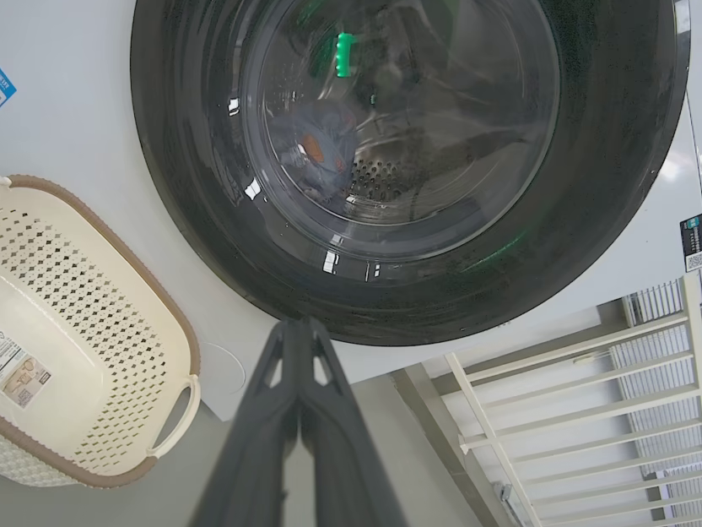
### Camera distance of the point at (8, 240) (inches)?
15.8 in from the camera.

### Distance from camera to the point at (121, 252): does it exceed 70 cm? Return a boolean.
False

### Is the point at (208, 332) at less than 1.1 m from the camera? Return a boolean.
True

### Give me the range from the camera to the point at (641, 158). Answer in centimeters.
Depth: 35.5 cm.

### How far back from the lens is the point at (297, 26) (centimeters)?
It's 37.7 cm away.

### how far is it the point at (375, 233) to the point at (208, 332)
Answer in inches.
Approximately 10.0 in.

